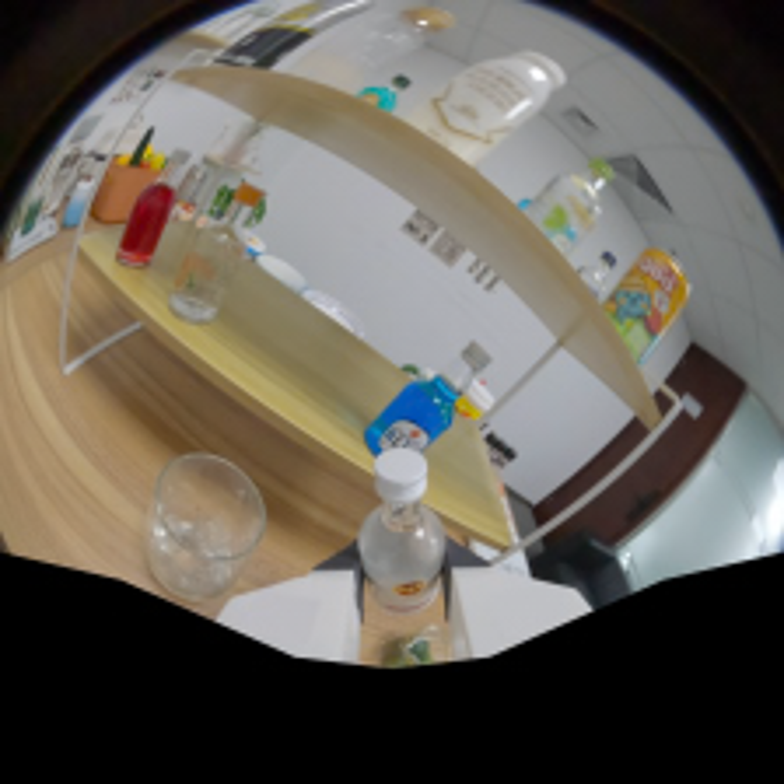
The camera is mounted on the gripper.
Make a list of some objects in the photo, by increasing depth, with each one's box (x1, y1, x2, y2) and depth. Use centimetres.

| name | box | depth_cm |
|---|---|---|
| clear glass bottle | [525, 158, 612, 256] | 12.8 |
| wooden shelf | [172, 66, 662, 430] | 13.0 |
| clear glass bottle | [168, 182, 262, 322] | 14.6 |
| clear drinking glass | [147, 452, 266, 602] | 18.2 |
| blue bottle | [364, 343, 490, 455] | 18.9 |
| wooden shelf | [80, 228, 511, 550] | 21.3 |
| clear glass bottle | [578, 252, 616, 301] | 23.7 |

